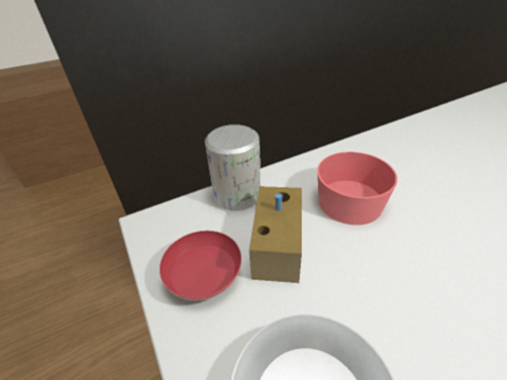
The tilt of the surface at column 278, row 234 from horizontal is 0 degrees.
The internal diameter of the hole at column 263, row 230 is 15 millimeters.
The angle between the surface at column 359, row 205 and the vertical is 7 degrees.
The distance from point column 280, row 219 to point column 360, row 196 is 166 millimeters.
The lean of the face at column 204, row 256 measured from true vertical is 90 degrees.
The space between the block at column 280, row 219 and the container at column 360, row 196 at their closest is 30 millimeters.
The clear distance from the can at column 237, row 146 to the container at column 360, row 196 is 82 millimeters.
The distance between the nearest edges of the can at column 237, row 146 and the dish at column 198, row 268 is 61 millimeters.
